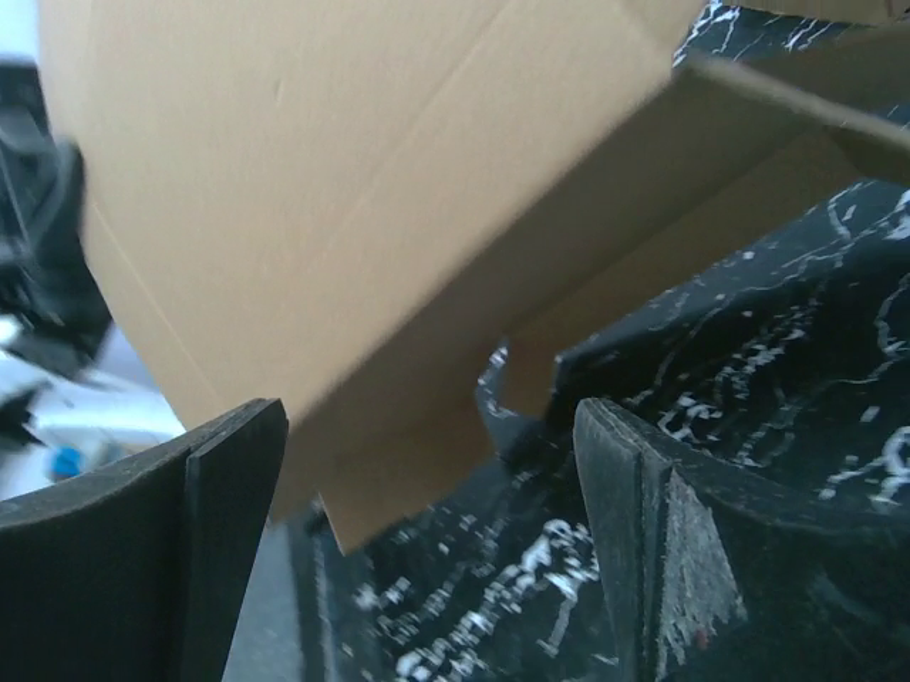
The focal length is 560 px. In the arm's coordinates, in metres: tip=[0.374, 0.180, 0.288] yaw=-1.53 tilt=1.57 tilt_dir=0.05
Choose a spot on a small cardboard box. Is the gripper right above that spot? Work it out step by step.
Small cardboard box: at (346, 192)
Where the gripper would land: (772, 600)
Error right in the picture ≈ -0.012 m
Error up in the picture ≈ 0.080 m
Picture right, in the arm's axes = (cos(yaw), sin(yaw)) = (cos(-1.53), sin(-1.53)) = (0.041, -0.999)
Picture up, in the arm's axes = (-sin(yaw), cos(yaw)) = (0.999, 0.041)
Move = error right × picture right + error up × picture up = -0.012 × (0.041, -0.999) + 0.080 × (0.999, 0.041) = (0.079, 0.015) m
Goal = tip + move = (0.374, 0.180) + (0.079, 0.015) = (0.453, 0.195) m
Distance to move = √(0.079² + 0.015²) = 0.080 m
Lined up (within 0.02 m)? 0.080 ≥ 0.02, so no
